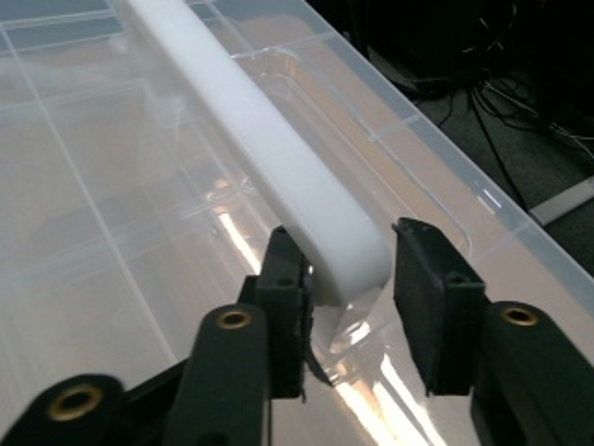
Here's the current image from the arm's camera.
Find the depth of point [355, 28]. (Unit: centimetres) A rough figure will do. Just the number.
130
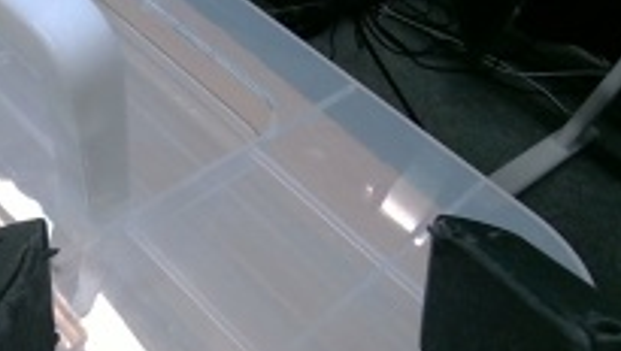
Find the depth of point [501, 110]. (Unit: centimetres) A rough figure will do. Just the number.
174
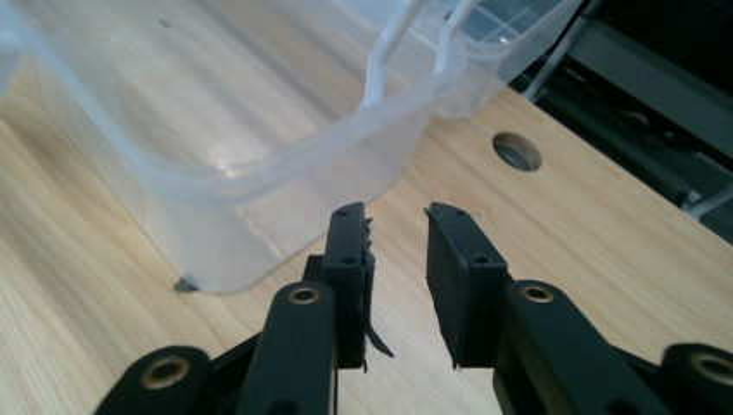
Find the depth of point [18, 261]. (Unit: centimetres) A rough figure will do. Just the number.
19
